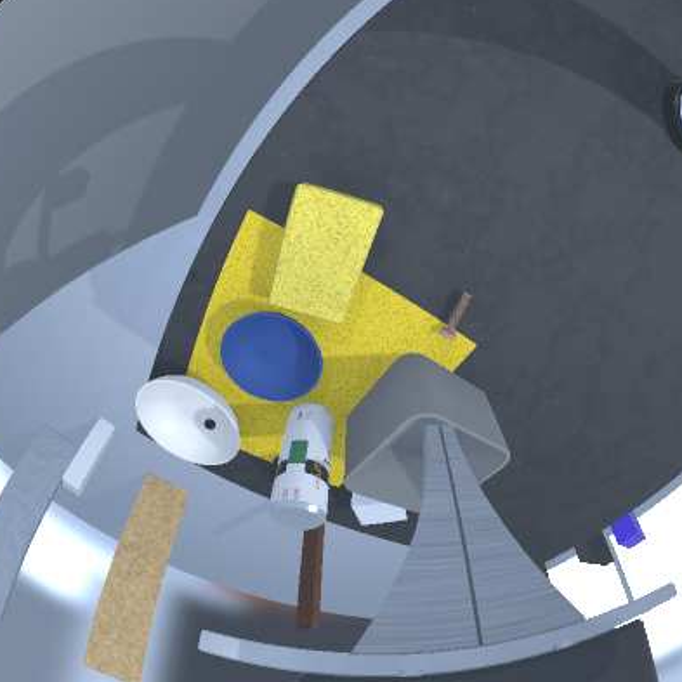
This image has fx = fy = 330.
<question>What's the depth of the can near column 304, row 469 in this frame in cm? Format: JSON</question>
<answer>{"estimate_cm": 27.9}</answer>
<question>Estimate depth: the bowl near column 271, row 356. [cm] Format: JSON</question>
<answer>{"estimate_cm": 32.8}</answer>
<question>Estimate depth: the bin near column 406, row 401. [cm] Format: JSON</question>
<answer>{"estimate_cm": 26.5}</answer>
